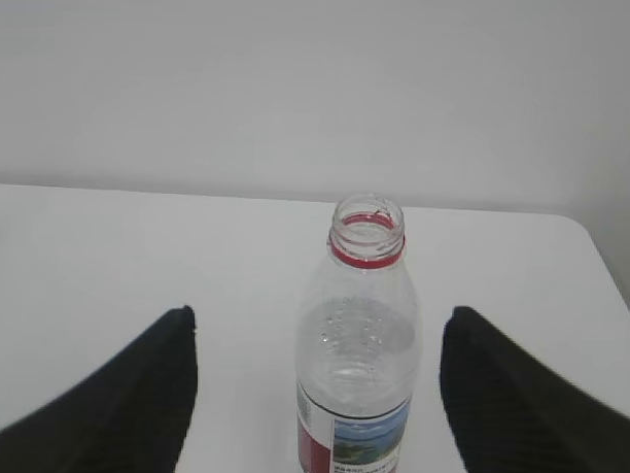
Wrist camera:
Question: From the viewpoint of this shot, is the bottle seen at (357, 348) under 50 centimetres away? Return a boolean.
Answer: true

